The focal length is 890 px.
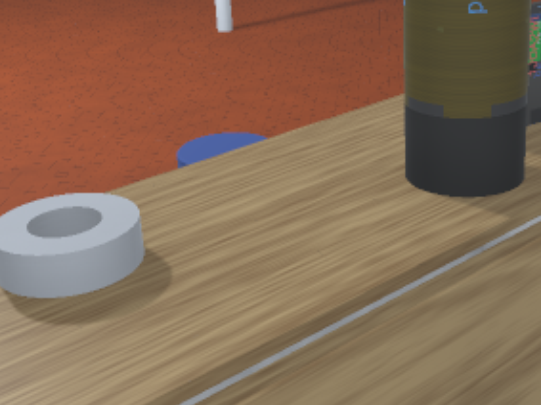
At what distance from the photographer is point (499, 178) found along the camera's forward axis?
1.397 ft

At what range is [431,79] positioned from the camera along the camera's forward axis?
1.353 ft

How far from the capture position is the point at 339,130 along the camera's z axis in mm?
530

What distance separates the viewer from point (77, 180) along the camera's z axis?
38.03 inches

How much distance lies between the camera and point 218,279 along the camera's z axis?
0.366 metres

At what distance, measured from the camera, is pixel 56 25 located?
1772mm

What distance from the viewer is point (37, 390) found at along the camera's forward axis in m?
0.303

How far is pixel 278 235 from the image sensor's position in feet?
1.316
